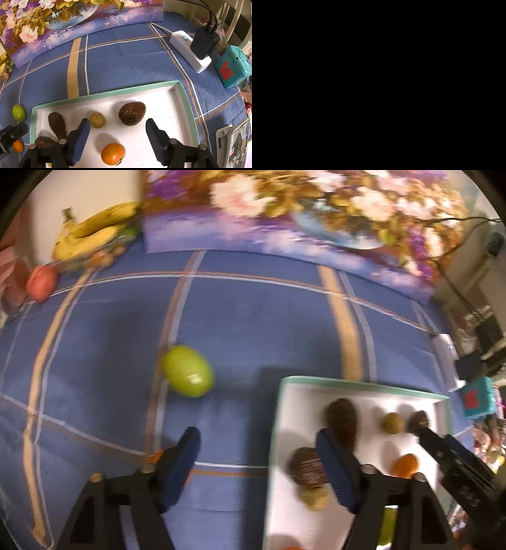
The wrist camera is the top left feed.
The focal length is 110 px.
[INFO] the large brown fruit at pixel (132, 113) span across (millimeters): 38
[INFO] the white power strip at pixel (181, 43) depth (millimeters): 196
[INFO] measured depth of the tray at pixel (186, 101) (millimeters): 143
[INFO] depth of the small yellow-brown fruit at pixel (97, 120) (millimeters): 155
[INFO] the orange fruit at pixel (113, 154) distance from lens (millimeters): 122
